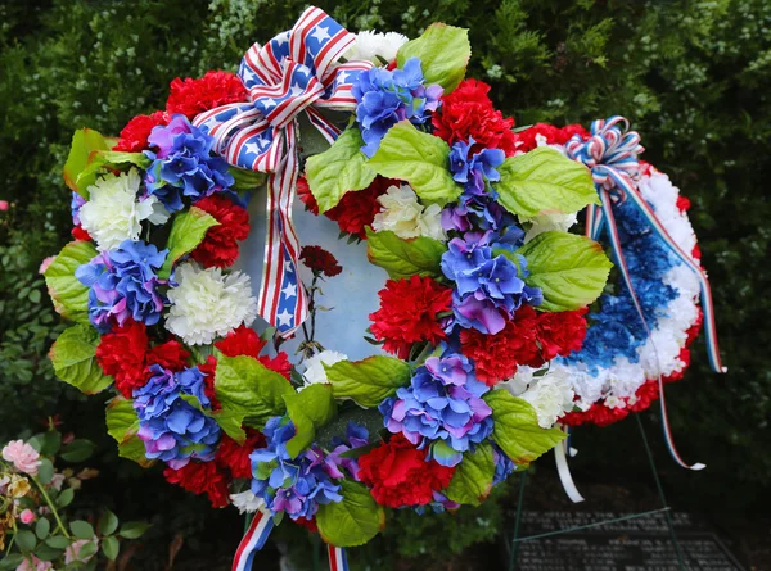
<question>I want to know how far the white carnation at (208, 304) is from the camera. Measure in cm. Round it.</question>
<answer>Roughly 97 cm from the viewpoint.</answer>
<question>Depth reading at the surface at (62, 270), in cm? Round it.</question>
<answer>It's about 101 cm away.</answer>
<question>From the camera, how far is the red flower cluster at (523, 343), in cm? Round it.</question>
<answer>About 92 cm.</answer>
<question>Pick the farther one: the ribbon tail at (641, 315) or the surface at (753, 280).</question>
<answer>The surface at (753, 280) lies farther out.</answer>
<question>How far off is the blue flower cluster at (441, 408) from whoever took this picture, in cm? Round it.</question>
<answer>Around 90 cm.</answer>
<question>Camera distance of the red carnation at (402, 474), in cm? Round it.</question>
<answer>I'd estimate 92 cm.</answer>
